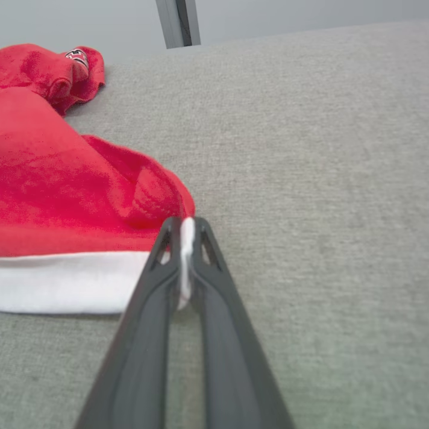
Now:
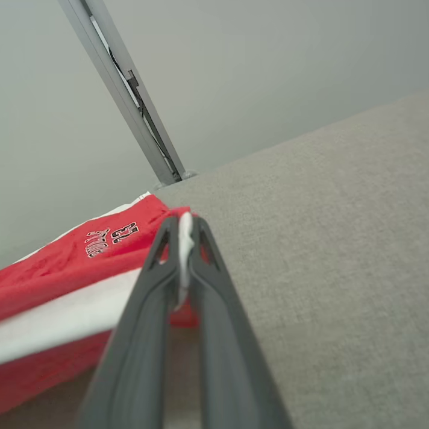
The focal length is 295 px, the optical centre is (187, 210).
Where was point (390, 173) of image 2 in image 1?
out of view
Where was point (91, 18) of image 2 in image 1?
out of view
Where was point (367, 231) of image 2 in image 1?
out of view
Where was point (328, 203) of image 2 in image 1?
[427, 94]
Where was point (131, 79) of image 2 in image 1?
out of view
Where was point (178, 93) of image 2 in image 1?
out of view
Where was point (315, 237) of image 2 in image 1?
[409, 129]
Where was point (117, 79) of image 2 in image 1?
out of view
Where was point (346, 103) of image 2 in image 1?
[415, 17]
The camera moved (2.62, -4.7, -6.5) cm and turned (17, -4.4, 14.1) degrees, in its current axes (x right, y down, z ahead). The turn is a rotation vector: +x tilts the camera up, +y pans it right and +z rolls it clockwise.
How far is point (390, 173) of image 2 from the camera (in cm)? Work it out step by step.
Same point in image 1: out of view, so can't triangulate
Depth by eye ≈ 24.4 cm
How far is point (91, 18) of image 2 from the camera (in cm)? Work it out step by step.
Same point in image 1: out of view, so can't triangulate
Depth by eye ≈ 56.8 cm
